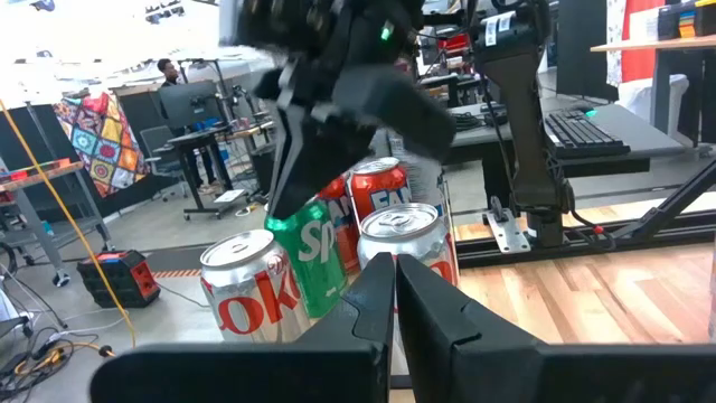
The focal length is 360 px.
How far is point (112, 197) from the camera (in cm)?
504.9
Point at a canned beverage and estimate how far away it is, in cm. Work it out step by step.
Pixel: (252, 291)
Opposite edges: (211, 306), (294, 277)
Apparent size = √((294 − 211)² + (306 − 277)²) = 88 px
Real size ≈ 5.9 cm
Distance = focal length × real size / apparent size = 360 × 5.9 / 88 = 24.1 cm
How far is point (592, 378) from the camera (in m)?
0.035
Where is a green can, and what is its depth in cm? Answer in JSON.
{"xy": [304, 233], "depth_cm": 32.6}
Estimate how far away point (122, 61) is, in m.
4.785
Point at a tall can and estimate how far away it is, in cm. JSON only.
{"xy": [333, 195], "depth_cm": 40.2}
